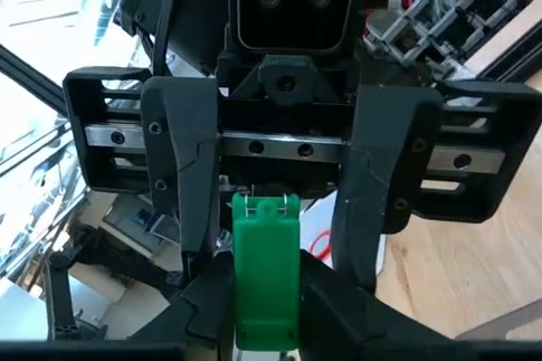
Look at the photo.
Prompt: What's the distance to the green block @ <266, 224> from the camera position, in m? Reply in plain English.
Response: The camera sees the green block @ <266, 224> at a depth of 0.090 metres.

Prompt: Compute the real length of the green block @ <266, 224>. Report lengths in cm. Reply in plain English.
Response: End to end, the green block @ <266, 224> spans about 3.7 centimetres.

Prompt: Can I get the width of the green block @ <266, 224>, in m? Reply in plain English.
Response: The real-world width of the green block @ <266, 224> is close to 0.016 metres.

